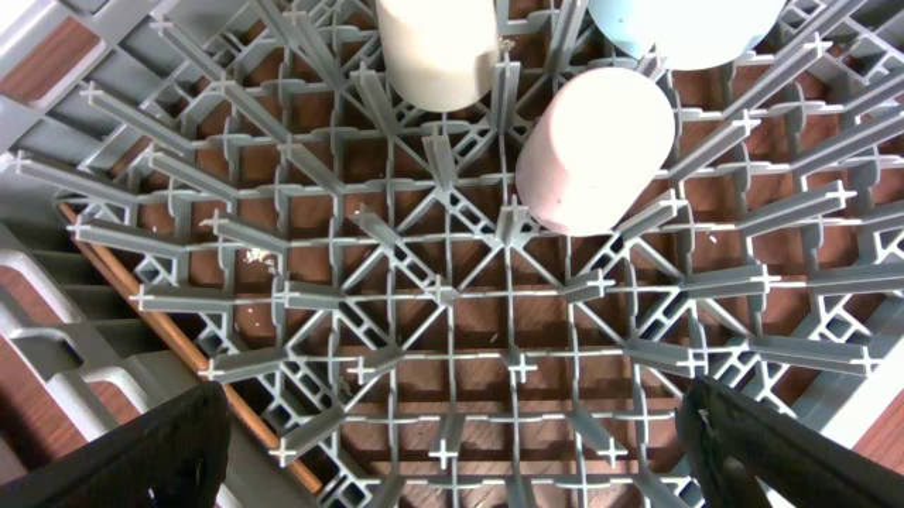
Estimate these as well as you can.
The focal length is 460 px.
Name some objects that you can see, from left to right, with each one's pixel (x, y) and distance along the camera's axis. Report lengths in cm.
1. wooden stick: [100, 257]; 30.5 cm
2. pink cup: [602, 138]; 20.2 cm
3. light blue cup: [692, 34]; 24.7 cm

